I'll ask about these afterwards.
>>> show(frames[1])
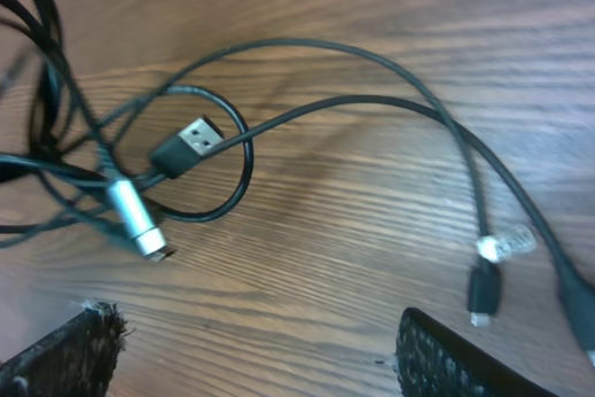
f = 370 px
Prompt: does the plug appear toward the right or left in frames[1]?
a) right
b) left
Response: a)

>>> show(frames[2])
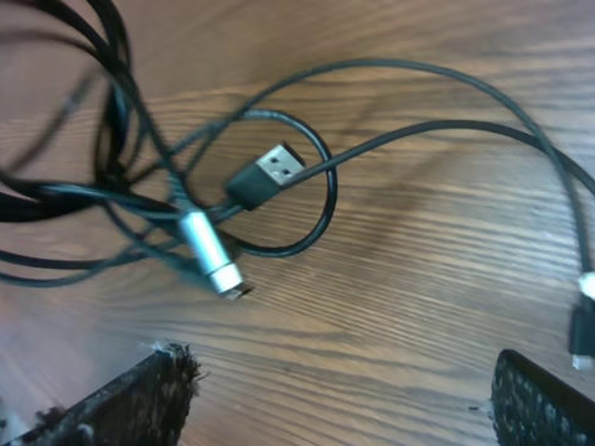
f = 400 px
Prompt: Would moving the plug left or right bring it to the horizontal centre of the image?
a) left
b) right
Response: a)

